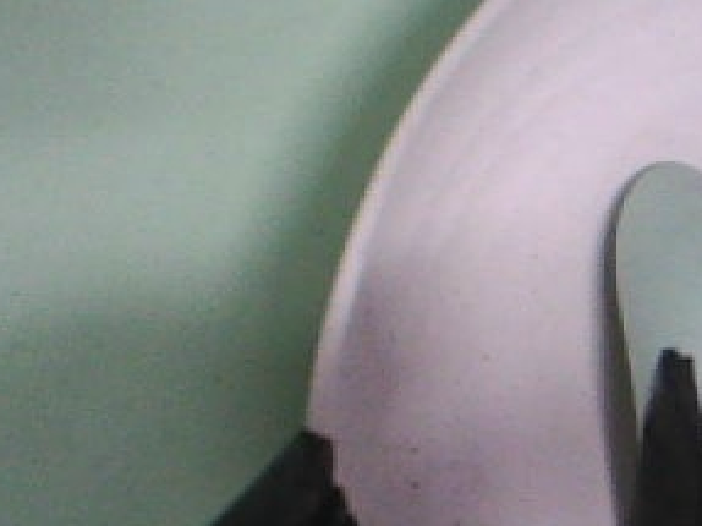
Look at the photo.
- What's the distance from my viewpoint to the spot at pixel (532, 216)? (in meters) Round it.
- about 0.19 meters
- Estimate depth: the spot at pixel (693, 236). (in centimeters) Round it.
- about 20 centimeters
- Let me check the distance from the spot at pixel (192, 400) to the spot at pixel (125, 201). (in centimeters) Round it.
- about 3 centimeters
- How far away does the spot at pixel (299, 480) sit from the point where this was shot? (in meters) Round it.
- about 0.11 meters
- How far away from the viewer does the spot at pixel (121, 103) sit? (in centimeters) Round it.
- about 18 centimeters
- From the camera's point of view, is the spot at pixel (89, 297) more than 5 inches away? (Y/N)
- Y
